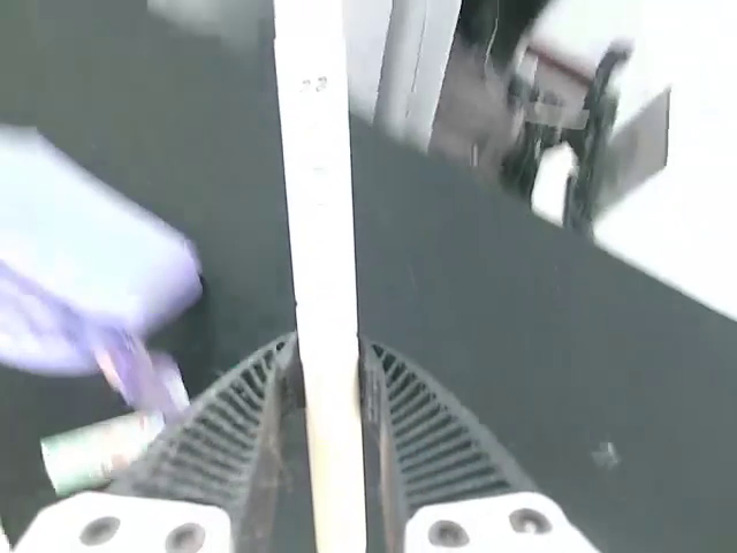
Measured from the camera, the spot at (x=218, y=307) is 0.337 m away.
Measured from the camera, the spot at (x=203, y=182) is 0.370 m away.
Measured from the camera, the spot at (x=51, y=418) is 0.292 m away.
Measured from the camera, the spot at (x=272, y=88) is 0.415 m away.
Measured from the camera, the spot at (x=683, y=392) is 0.390 m away.
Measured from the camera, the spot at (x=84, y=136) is 0.365 m away.
